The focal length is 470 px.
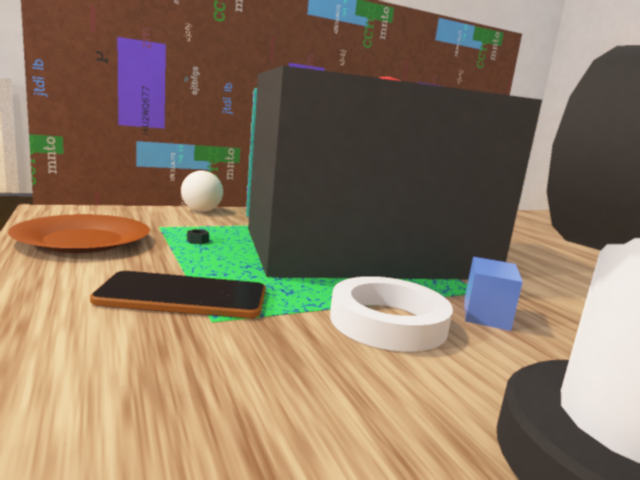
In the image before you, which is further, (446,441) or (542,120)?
(542,120)

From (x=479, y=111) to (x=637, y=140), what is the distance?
329 millimetres

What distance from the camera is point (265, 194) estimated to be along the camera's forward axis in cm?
53.8

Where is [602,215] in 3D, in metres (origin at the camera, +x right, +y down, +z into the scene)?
(0.137, -0.012, 0.227)

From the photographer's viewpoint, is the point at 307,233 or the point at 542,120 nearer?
the point at 307,233

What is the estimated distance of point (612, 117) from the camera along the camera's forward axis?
0.703ft

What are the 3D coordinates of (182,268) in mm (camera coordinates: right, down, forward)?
(-151, 31, 512)

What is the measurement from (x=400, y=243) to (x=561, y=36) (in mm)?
4355

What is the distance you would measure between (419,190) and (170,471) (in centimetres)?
38.7

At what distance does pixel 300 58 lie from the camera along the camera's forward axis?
42.01 inches

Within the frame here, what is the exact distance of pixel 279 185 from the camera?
0.486m

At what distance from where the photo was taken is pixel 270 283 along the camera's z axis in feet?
1.628

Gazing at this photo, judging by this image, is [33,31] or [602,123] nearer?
[602,123]

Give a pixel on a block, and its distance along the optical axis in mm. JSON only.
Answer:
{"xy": [492, 293], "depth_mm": 443}

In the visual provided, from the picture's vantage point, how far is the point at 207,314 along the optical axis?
0.407m

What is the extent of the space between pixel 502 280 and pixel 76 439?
1.186 ft

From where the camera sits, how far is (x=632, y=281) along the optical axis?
0.224 meters

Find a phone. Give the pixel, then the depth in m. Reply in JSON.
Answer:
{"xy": [181, 294], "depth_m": 0.425}

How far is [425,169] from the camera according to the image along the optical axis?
52.1 centimetres
